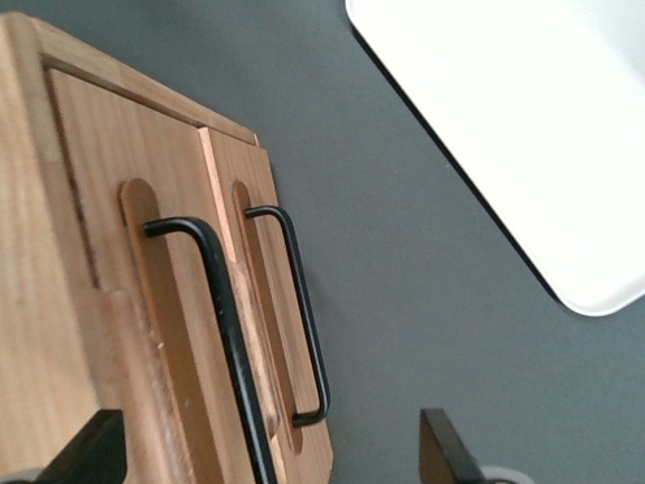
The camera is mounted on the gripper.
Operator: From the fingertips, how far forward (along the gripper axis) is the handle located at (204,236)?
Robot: 7.8 centimetres
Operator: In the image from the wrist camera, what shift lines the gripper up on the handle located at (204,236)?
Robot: Left: 3.3 centimetres; up: 4.8 centimetres
